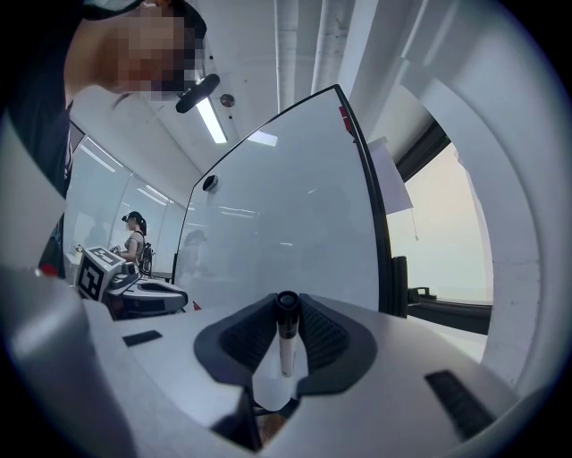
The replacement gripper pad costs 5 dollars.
what is distance of the marker at column 286, row 344 to the camera
Answer in a sentence. It's about 10.4 cm away.
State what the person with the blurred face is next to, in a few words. Next to the large board
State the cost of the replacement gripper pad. 5 dollars
What's the distance from my viewpoint to pixel column 318, row 254? Tell me briefly. 24.3 cm or so.
how far away is pixel column 374, row 211 from the camera in this shot
Tell me briefly. Looks like 19.7 cm.
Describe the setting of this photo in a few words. An indoor office or lab room
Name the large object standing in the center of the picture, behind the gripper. It is a whiteboard with a black frame.
